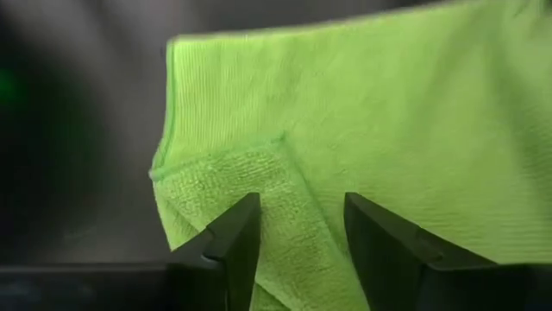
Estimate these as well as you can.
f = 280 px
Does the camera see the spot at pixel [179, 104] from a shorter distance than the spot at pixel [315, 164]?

no

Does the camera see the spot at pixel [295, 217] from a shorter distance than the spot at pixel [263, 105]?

yes

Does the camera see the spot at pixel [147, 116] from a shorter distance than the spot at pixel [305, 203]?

no

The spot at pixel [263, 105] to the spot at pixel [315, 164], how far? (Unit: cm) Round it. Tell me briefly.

4 cm

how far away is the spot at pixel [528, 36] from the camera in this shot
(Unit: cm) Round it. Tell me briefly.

About 12 cm.

